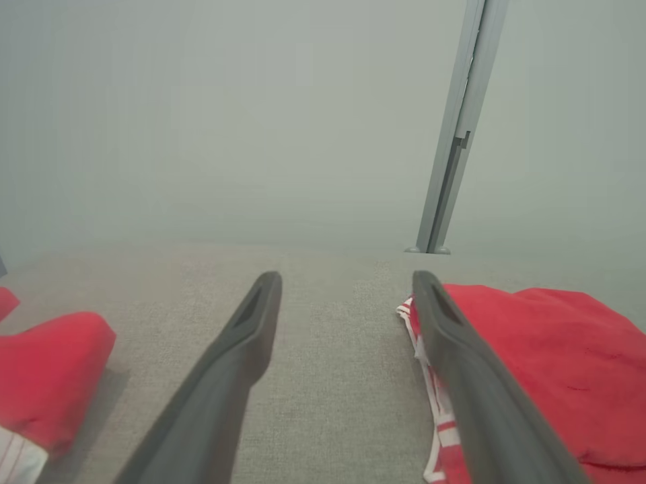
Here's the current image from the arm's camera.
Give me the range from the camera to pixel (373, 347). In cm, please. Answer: 26.1 cm
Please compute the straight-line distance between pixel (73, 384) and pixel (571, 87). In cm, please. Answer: 81.3 cm
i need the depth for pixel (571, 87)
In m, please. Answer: 0.585 m
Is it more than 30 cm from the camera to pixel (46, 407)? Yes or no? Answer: no
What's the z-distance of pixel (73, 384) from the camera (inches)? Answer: 6.9 in
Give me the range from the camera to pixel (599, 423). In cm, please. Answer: 17.4 cm
